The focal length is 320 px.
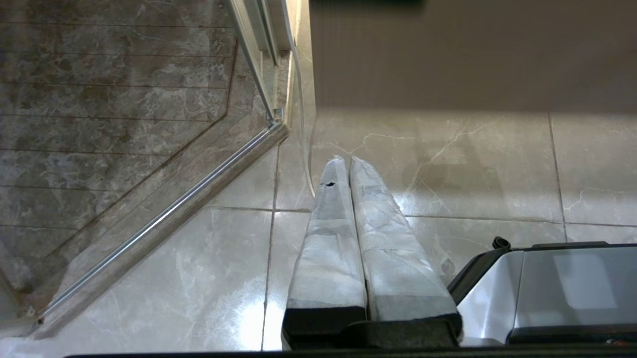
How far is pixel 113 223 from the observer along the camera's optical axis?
63.5cm

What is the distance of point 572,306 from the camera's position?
379 millimetres

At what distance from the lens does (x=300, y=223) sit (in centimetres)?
64.7

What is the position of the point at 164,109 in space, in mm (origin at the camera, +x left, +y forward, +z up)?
(332, 696, 165)

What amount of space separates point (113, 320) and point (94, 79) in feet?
1.701

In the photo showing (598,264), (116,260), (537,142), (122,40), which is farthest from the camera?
(122,40)

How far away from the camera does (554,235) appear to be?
0.635m

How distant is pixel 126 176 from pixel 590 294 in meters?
0.779

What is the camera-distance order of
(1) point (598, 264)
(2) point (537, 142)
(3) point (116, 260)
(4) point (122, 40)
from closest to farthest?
(1) point (598, 264) → (3) point (116, 260) → (2) point (537, 142) → (4) point (122, 40)

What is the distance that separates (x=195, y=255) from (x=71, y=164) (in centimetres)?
32.8

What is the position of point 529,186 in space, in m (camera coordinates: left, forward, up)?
(-0.434, 0.660, -0.002)

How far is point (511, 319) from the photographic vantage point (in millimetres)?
378

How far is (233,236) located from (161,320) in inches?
7.84

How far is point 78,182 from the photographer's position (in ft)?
2.151

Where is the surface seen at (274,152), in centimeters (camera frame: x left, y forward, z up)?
(9.2, 68.7, 7.0)

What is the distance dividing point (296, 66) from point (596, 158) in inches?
26.37

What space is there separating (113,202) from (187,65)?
13.22 inches

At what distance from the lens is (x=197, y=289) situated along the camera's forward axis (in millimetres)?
614

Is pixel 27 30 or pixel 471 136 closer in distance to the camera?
pixel 471 136

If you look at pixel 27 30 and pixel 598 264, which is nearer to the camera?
pixel 598 264

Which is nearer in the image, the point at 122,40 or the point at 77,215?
the point at 77,215

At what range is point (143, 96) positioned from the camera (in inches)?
27.78

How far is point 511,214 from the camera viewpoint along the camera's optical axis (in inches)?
25.48
